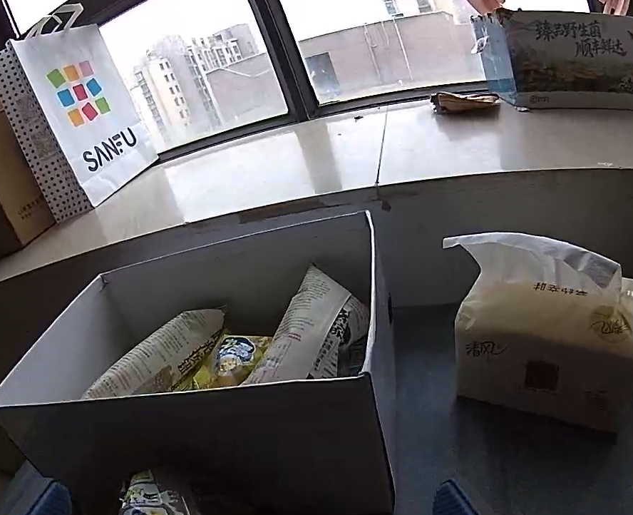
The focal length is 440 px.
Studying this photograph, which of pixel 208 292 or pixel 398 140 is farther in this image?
pixel 398 140

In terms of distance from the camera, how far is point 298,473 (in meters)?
0.23

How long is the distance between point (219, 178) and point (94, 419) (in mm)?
444

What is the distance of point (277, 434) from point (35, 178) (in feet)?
2.65

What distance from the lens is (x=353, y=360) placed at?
0.32 metres

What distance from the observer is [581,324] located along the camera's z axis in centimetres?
24.2

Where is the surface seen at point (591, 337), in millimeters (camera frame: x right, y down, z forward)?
(174, 38, 234)

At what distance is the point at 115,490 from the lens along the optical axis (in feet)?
0.89

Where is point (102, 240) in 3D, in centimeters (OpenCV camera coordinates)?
(-27.4, -3.2, 52.3)

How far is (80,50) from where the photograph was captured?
809 mm

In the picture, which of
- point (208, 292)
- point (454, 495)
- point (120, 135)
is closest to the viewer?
point (454, 495)

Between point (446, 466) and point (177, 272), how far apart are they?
0.30 meters

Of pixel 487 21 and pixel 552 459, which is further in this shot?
pixel 487 21

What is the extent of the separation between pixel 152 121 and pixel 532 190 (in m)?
0.93

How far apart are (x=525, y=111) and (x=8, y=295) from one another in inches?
33.03

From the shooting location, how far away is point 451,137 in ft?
1.69

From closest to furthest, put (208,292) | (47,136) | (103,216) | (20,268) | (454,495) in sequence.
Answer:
(454,495) < (208,292) < (20,268) < (103,216) < (47,136)

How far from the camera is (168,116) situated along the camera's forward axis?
1.01 m

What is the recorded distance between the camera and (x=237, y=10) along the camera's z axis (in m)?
0.86

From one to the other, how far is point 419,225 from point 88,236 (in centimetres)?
45.6

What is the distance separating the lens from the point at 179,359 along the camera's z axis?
1.186ft

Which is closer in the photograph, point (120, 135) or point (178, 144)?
point (120, 135)

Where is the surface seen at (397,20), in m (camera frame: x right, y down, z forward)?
(0.185, -0.509, 0.824)
